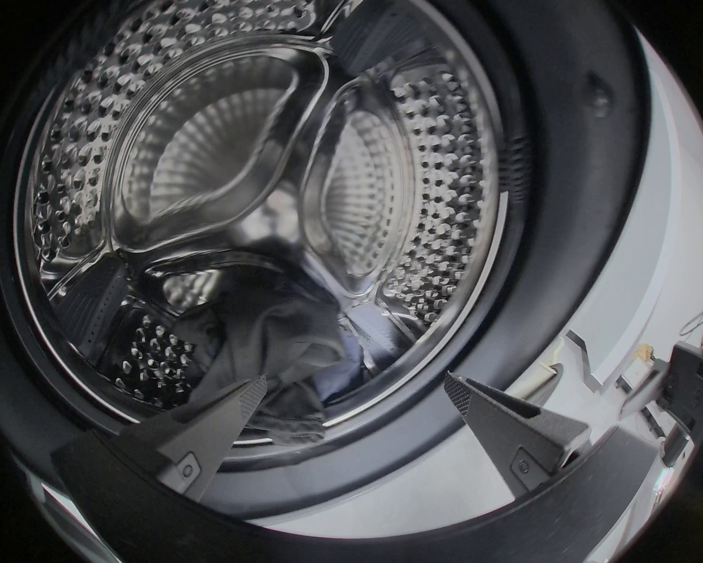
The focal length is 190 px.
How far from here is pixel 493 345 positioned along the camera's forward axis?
0.128 metres

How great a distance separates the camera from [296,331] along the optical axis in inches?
6.31

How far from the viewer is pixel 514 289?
114 millimetres

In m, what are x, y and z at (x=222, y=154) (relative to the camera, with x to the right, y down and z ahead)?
(-0.160, -0.157, 0.181)

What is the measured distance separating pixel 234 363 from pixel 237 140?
0.252m

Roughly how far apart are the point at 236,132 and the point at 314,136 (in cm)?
10.1

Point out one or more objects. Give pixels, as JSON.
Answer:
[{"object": "perforated steel drum", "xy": [439, 189]}]

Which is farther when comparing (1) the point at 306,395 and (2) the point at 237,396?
(1) the point at 306,395

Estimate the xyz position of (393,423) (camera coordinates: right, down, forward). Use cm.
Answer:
(4.4, 14.6, 16.5)

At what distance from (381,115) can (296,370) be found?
1.216 ft

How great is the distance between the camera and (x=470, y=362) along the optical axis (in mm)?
143

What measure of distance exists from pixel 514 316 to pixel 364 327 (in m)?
0.252

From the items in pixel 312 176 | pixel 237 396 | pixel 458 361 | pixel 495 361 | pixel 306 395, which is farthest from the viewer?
pixel 312 176

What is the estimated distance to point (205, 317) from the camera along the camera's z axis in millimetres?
180

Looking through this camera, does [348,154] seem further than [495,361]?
Yes

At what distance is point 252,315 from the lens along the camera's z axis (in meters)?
0.159

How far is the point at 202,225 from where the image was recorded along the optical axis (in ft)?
0.677

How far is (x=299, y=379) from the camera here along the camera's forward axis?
0.184 meters
